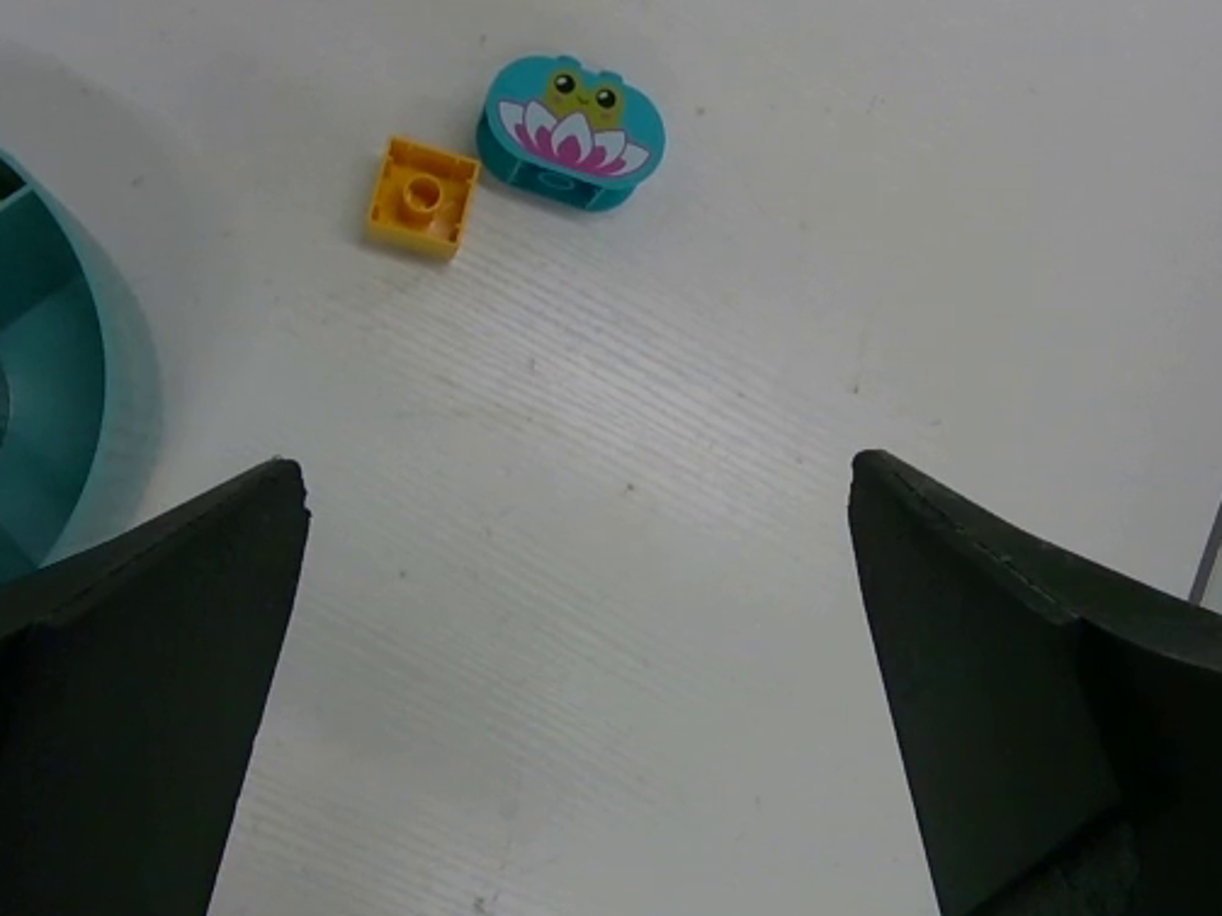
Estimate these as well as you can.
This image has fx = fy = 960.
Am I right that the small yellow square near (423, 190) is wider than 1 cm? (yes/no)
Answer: Yes.
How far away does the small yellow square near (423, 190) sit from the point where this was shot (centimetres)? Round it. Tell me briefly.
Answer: Roughly 33 cm.
